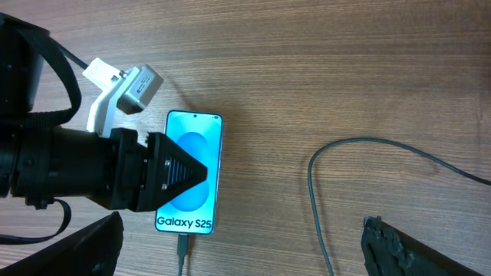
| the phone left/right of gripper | left |
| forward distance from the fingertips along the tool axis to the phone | 15.3 centimetres |
